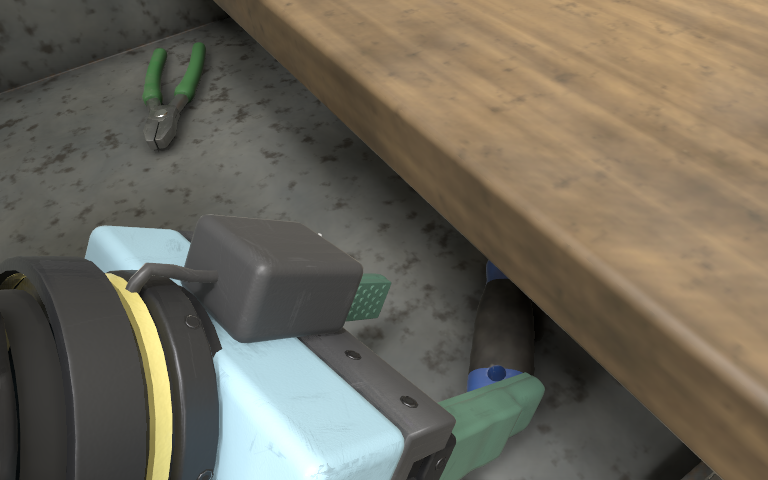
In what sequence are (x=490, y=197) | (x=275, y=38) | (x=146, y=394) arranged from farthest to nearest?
(x=275, y=38), (x=490, y=197), (x=146, y=394)

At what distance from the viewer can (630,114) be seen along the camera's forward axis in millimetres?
185

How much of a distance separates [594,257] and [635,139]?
5.6 cm

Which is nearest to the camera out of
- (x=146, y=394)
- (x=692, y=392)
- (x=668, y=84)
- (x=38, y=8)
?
(x=146, y=394)

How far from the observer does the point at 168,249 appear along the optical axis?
16.0 cm

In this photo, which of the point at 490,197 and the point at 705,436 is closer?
the point at 705,436

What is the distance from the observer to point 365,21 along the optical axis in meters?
0.250

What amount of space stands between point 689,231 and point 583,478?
0.154 m

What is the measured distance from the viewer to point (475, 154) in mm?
178

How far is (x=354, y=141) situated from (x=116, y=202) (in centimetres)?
19.2

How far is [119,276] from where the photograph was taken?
12.4 cm

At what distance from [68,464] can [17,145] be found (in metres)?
0.492

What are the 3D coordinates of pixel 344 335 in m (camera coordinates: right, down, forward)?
(-0.011, 0.027, 0.150)

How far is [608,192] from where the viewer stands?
160 mm

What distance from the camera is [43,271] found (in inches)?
4.01

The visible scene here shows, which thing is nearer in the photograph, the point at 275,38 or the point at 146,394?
the point at 146,394

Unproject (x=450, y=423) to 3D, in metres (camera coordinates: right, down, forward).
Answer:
(0.016, 0.044, 0.128)

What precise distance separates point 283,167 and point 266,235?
29.7 centimetres

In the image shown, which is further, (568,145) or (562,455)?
(562,455)

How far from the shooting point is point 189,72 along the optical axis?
51.2cm

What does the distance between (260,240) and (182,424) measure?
0.152ft

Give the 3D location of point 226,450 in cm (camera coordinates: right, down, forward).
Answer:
(-3.3, 4.4, 11.0)

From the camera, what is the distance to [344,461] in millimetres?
100
